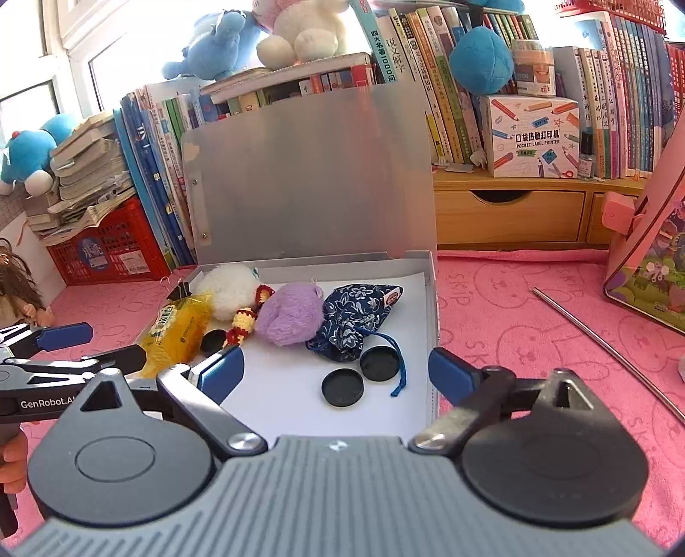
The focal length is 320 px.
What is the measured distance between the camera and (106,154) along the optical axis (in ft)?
1.197

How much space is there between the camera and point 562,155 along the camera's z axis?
0.290 m

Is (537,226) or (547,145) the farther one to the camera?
(537,226)

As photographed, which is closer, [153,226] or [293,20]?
[293,20]

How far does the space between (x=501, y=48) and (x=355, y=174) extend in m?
0.228

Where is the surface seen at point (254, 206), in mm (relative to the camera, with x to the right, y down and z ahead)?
(-107, -84, 385)

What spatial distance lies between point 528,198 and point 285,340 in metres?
0.312

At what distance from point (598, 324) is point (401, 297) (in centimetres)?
21.2

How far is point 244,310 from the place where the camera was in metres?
0.315

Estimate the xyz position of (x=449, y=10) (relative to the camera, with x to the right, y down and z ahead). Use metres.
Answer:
(0.134, -0.321, 0.274)

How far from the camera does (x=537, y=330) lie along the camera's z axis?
0.833 ft

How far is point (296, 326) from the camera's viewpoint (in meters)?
0.268

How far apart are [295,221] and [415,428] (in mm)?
269

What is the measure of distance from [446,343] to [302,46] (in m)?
0.368

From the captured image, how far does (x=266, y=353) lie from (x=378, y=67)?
0.338 m

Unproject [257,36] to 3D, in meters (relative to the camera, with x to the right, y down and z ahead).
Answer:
(-0.125, -0.358, 0.374)

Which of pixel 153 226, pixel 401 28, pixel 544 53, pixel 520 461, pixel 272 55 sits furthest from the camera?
pixel 153 226

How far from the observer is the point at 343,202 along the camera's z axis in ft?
1.170

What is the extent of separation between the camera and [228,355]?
0.376 feet

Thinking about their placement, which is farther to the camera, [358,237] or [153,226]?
[153,226]

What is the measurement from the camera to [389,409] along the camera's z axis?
0.732 ft

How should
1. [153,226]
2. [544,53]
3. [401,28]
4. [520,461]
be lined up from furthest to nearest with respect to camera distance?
[153,226], [401,28], [544,53], [520,461]

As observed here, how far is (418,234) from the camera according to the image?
339 mm
